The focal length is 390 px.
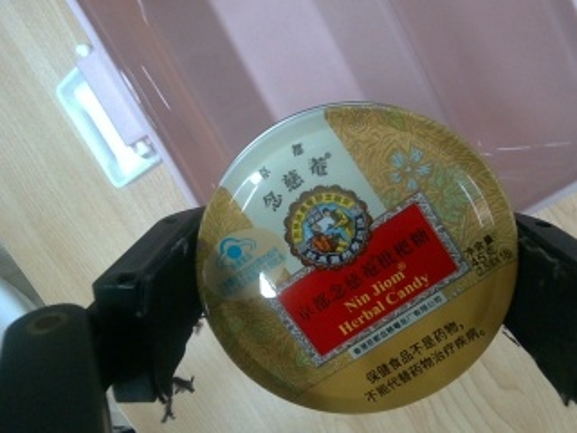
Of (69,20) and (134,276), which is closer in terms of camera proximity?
(134,276)

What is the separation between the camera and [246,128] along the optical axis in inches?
10.18

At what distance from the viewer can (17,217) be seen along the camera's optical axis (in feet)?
0.870

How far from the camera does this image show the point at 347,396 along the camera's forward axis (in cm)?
8.3

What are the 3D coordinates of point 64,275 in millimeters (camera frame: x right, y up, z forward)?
(-150, -39, 270)

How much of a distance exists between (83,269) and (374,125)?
0.254 meters

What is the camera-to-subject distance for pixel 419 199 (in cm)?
7.6

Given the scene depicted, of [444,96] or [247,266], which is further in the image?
[444,96]

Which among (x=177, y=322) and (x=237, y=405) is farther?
(x=237, y=405)

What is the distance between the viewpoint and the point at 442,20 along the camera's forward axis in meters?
0.216

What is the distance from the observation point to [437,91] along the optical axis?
0.254 meters

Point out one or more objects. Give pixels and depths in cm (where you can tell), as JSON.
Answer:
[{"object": "round gold candy tin", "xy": [359, 262], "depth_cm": 7.8}, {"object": "open pink plastic box", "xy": [431, 82], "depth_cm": 25.5}, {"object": "wooden desk", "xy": [0, 154], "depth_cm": 26.0}, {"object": "white latch", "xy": [98, 103]}]

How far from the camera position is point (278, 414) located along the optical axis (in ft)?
0.934

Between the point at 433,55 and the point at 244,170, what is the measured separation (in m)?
0.216

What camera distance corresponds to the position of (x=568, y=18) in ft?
0.449

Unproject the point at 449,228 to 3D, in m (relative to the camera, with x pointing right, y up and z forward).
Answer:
(0.032, -0.002, 0.077)

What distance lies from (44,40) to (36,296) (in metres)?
0.191

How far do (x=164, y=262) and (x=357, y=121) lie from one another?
45 millimetres
